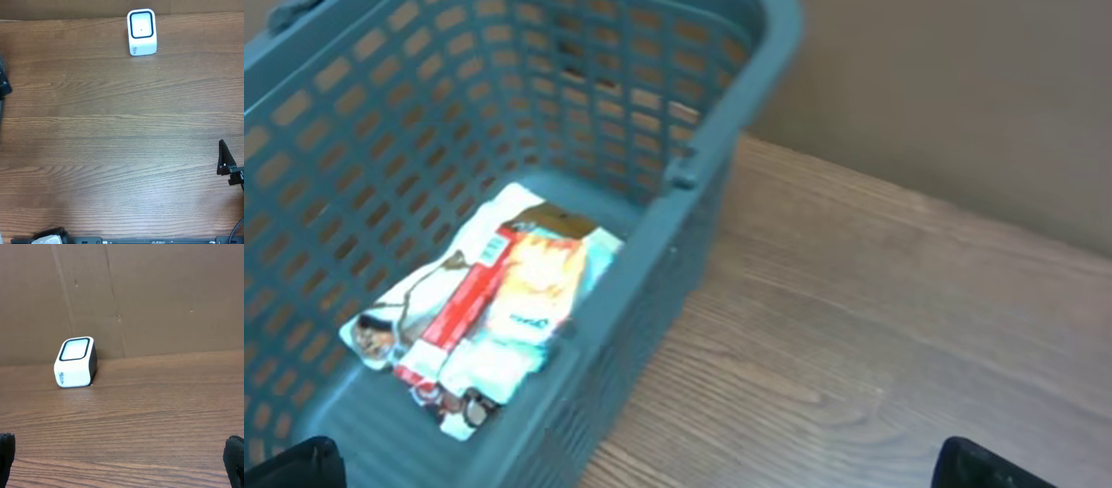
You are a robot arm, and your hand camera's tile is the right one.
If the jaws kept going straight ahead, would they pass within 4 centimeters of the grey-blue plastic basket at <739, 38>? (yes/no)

no

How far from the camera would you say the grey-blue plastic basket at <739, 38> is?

around 34.3 centimeters

